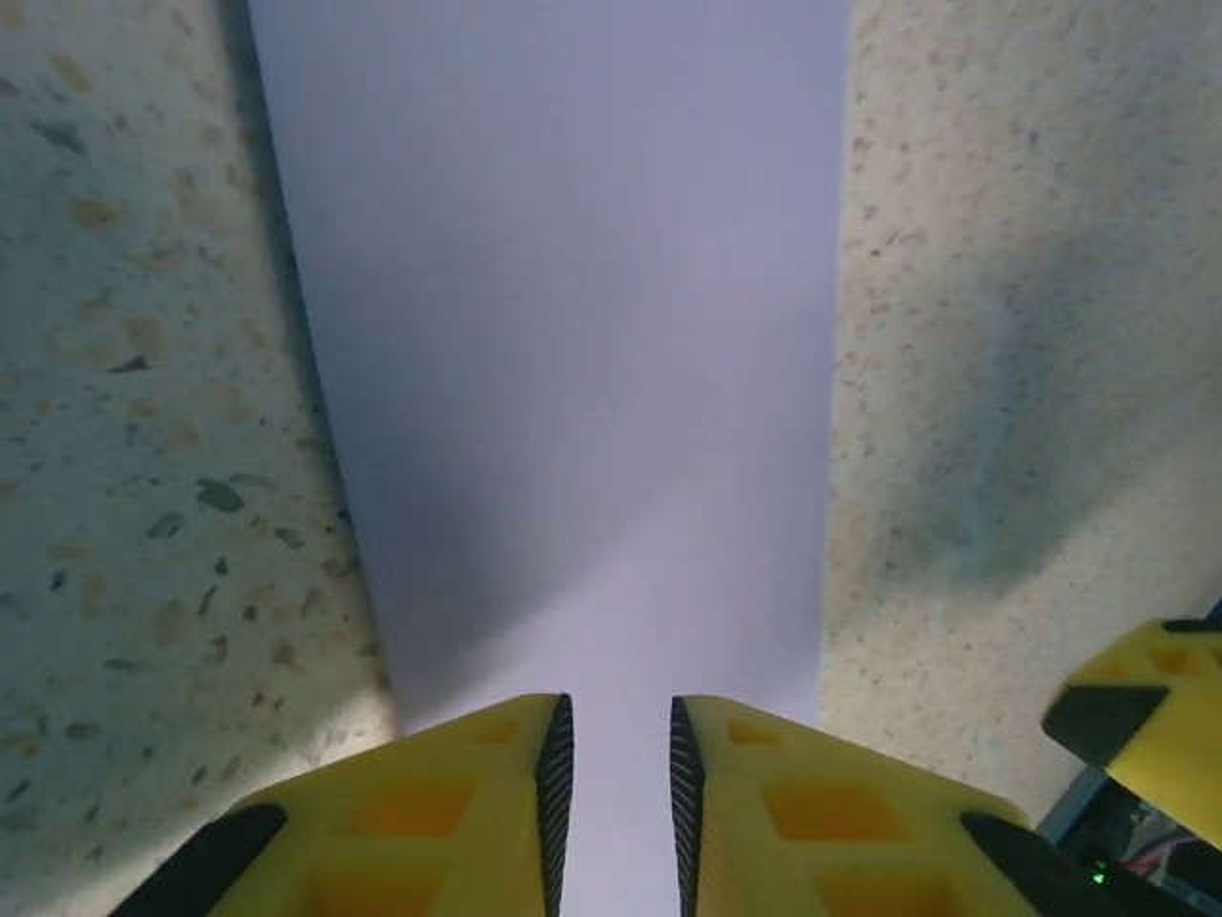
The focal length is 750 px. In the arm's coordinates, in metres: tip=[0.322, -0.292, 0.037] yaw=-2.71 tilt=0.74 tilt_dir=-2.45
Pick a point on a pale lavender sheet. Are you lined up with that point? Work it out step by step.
Pale lavender sheet: at (566, 205)
Where the gripper would land if lowered straight down: (510, 649)
Offset right in the picture ≈ 0.011 m
Offset up in the picture ≈ 0.063 m
Picture right, in the arm's axes = (cos(yaw), sin(yaw)) = (cos(-2.71), sin(-2.71)) = (-0.908, -0.418)
Picture up, in the arm's axes = (-sin(yaw), cos(yaw)) = (0.418, -0.908)
Move = offset right × picture right + offset up × picture up = 0.011 × (-0.908, -0.418) + 0.063 × (0.418, -0.908) = (0.016, -0.062) m
Goal = tip + move = (0.322, -0.292) + (0.016, -0.062) = (0.338, -0.354) m
Distance to move = √(0.016² + (-0.062)²) = 0.064 m
Lined up (within 0.02 m)? 0.064 ≥ 0.02, so no
